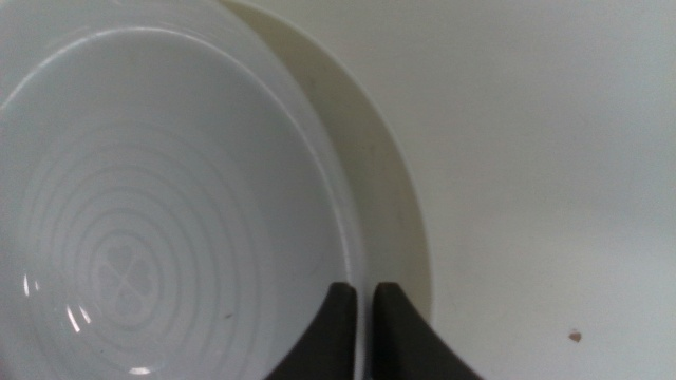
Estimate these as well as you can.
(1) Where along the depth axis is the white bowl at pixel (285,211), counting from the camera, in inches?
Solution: About 6.1 inches
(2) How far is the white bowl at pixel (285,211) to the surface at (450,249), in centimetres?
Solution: About 5.5 centimetres
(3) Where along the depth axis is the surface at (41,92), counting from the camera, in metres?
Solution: About 0.170 metres
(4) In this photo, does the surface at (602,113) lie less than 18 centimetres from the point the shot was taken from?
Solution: Yes
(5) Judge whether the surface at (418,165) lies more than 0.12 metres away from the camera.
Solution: Yes
